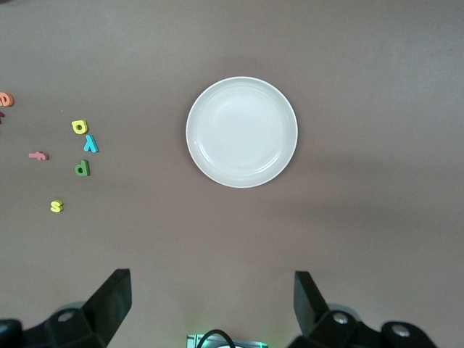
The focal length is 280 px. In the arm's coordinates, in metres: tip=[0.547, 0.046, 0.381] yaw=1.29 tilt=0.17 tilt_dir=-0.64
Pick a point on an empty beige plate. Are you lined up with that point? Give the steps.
Empty beige plate: at (241, 130)
Spot straight below the gripper: (237, 151)
Gap right in the image ≈ 0.007 m
Gap up in the image ≈ 0.040 m
Image right, in the arm's axes = (cos(yaw), sin(yaw)) = (cos(1.29), sin(1.29)) = (0.277, 0.961)
Image up, in the arm's axes = (-sin(yaw), cos(yaw)) = (-0.961, 0.277)
Move = gap right * image right + gap up * image up = 0.007 * (0.277, 0.961) + 0.040 * (-0.961, 0.277) = (-0.037, 0.018) m
New position = tip + move = (0.547, 0.046) + (-0.037, 0.018) = (0.510, 0.064) m
Distance to move = sqrt((-0.037)^2 + 0.018^2) = 0.041 m
Lined up (within 0.02 m)? 0.041 >= 0.02, so no
